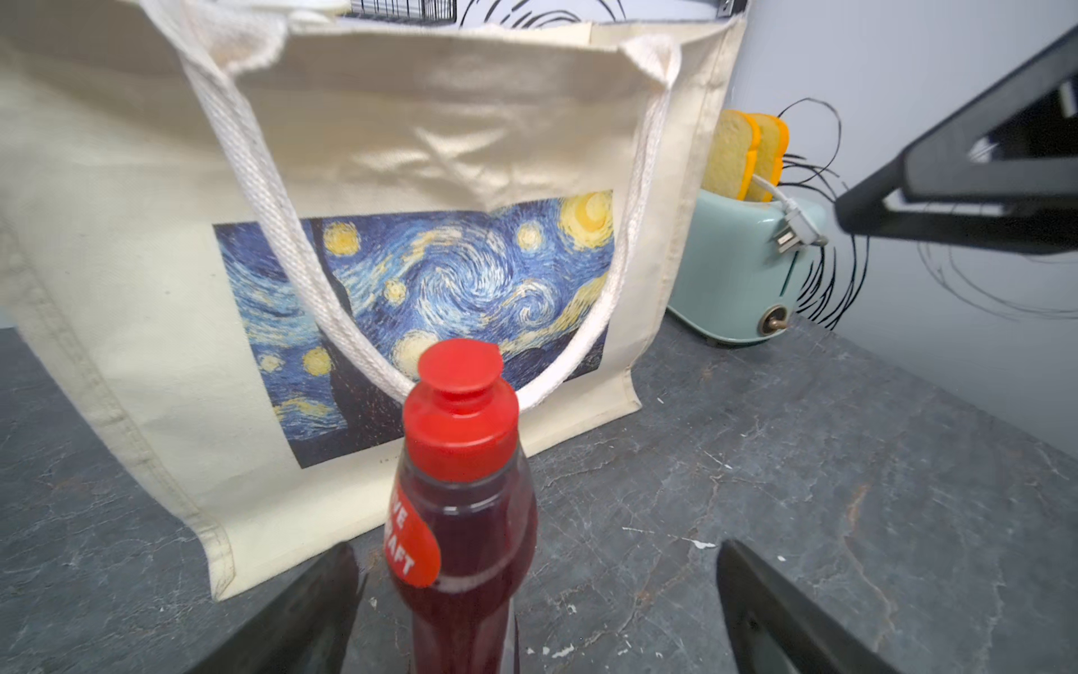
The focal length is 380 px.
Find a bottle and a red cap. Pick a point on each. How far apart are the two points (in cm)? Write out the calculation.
Bottle: at (458, 541), depth ≈ 9.5 cm
Red cap: at (462, 410), depth ≈ 8.7 cm
Difference in the image plane ≈ 3.2 cm
Depth difference = 9.5 - 8.7 = 0.8 cm
Straight-line distance = sqrt(difference in the image plane^2 + depth difference^2) = sqrt(3.2^2 + 0.8^2) = 3.3 cm
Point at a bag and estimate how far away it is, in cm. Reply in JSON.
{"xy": [488, 162], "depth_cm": 19.9}
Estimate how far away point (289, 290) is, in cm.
18.0
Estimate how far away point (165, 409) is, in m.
0.18
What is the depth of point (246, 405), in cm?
19.3
